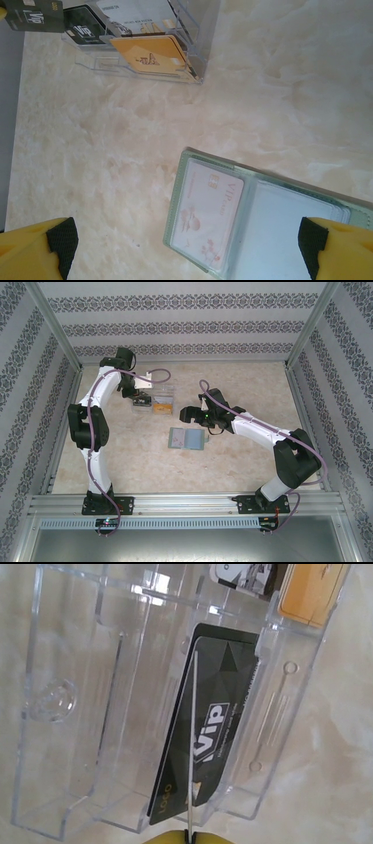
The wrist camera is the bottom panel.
From where this photo was taken, how far away is the black card located at column 217, row 686?
Answer: About 14.8 centimetres
From where this photo was taken, how far away is the spot at column 309, row 622?
Answer: About 16.4 centimetres
From where this photo was taken, how far away is the spot at column 225, row 759?
Answer: About 17.9 centimetres
From where this photo was taken, how far away is the spot at column 166, row 680?
Answer: About 21.3 centimetres
From where this photo was taken, how far away is the spot at column 110, row 681?
Answer: About 22.2 centimetres
From where this photo was taken, how far away is the spot at column 55, row 814?
Answer: About 25.7 centimetres
Which one is more distant from the lens: the spot at column 222, row 753 or the spot at column 54, row 719?
Answer: The spot at column 54, row 719
How distant is the spot at column 309, row 622 from the black card located at column 217, row 686?
Answer: About 5.6 centimetres
